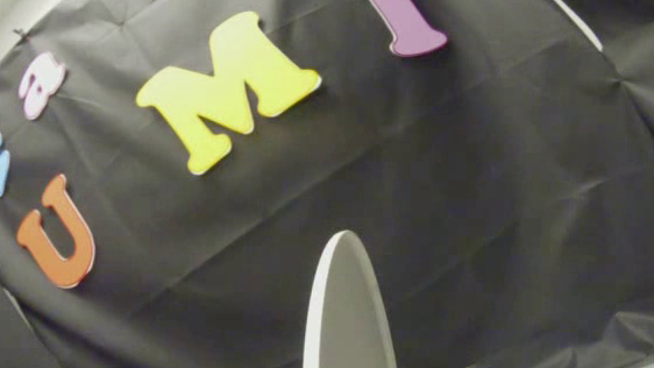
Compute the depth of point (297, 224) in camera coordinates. ~36.1 inches
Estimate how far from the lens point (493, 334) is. ~36.2 inches
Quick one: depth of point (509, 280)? ~35.5 inches
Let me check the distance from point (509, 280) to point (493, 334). ~7.8 inches
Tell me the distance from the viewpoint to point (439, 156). ~35.2 inches
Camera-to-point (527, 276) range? ~35.2 inches
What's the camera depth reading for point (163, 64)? ~36.2 inches
